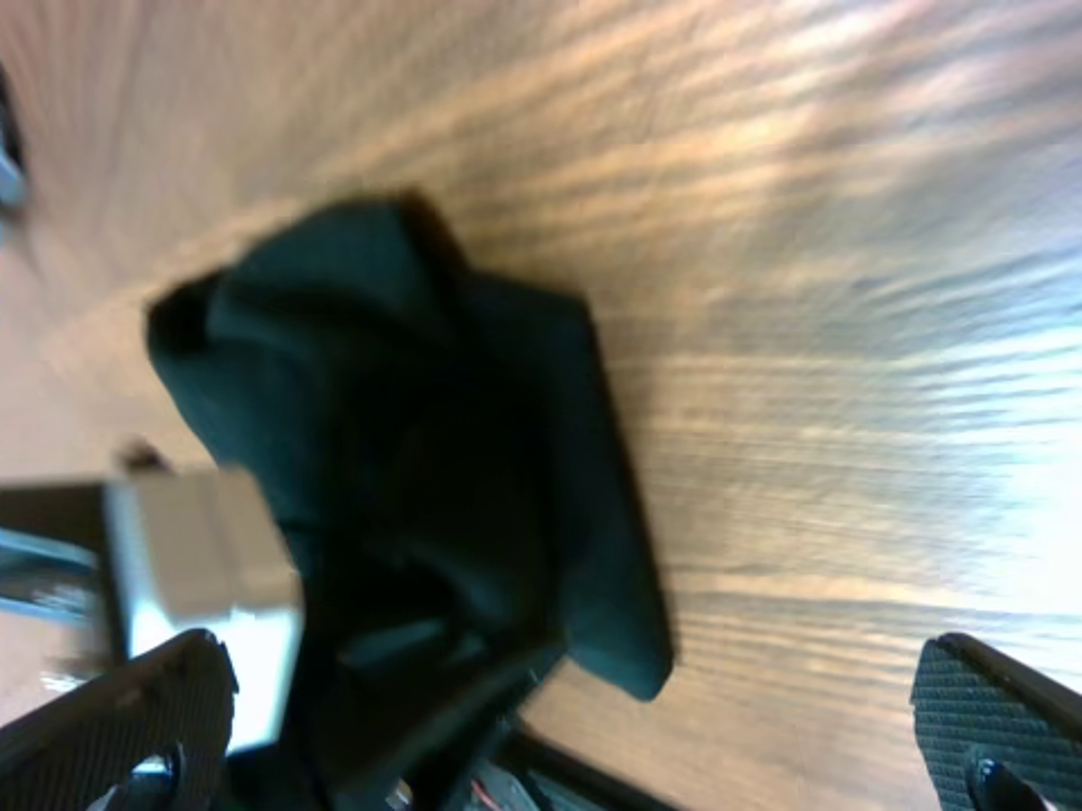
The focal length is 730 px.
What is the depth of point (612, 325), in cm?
20.7
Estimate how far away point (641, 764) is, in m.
0.38
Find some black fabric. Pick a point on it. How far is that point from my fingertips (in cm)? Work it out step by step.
Where the fingertips would meet: pixel (571, 670), depth ≈ 9.5 cm
Black fabric: pixel (382, 375), depth ≈ 23.4 cm
Forward = object depth − fingertip depth = 23.4 − 9.5 = 13.9 cm
Right of the fingertips ≈ -6.1 cm
Down from the fingertips ≈ -4.4 cm
Distance = √(forward² + right² + down²) = √(13.9² + (-6.1)² + (-4.4)²) = 15.8 cm
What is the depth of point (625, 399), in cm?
22.2
